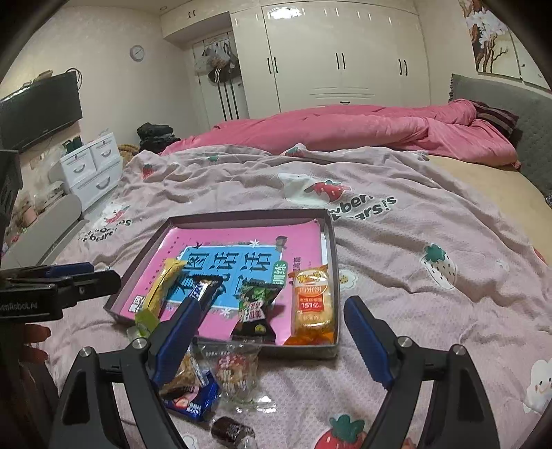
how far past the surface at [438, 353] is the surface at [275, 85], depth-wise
~78 inches.
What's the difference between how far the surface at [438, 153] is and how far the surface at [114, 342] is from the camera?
~16 inches.
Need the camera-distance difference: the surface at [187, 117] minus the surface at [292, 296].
~92 inches.
